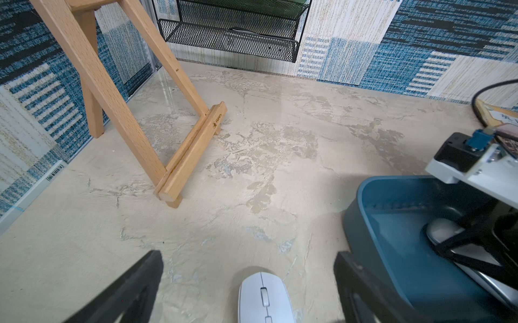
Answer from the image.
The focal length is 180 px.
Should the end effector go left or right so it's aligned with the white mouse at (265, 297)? Right
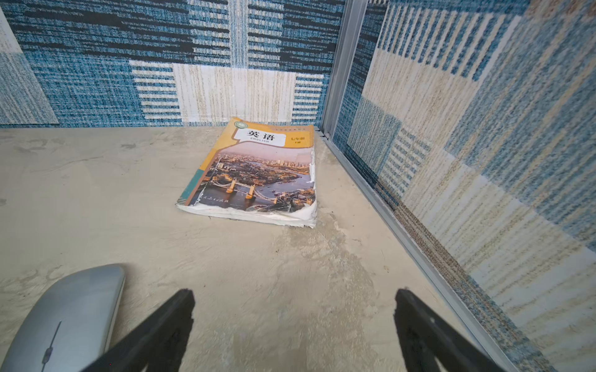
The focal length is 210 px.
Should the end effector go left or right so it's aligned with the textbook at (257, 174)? Left
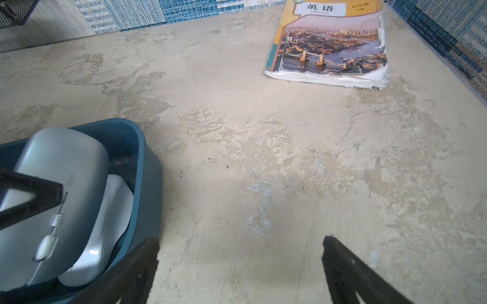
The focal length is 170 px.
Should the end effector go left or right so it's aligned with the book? Right
